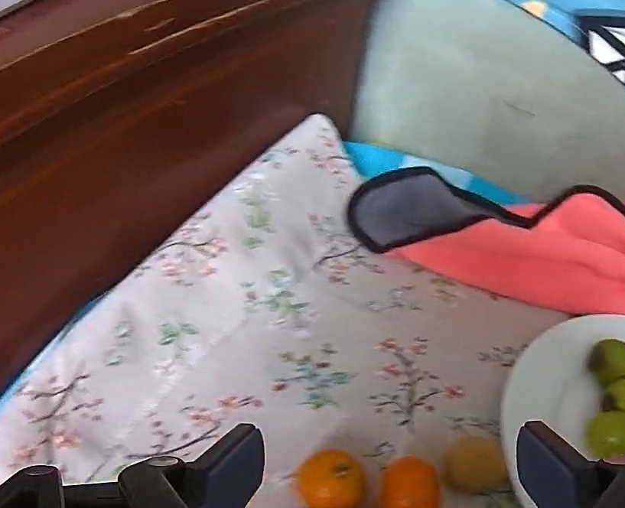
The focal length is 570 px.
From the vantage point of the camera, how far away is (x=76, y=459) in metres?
0.24

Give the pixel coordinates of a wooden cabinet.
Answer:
(29,135)

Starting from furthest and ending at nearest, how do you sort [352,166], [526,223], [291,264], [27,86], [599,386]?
[352,166]
[526,223]
[291,264]
[599,386]
[27,86]

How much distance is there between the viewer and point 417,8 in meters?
0.43

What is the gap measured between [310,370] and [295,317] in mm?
40

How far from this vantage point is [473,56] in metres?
0.42

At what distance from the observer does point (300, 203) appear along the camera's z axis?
380 mm

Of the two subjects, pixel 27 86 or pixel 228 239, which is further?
pixel 228 239

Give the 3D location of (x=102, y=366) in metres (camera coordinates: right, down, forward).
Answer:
(-0.106, 0.054, 0.269)

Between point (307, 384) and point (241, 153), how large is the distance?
0.508ft

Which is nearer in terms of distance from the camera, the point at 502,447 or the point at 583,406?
the point at 502,447

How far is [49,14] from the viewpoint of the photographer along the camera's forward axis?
0.20 metres

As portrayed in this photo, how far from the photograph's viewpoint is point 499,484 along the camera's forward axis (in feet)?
0.81

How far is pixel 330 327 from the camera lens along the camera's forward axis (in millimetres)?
327

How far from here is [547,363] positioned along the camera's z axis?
0.30m

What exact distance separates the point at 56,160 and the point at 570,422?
28.9 centimetres

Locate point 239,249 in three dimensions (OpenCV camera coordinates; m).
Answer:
(-0.043, -0.003, 0.332)

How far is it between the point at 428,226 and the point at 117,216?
0.635 ft
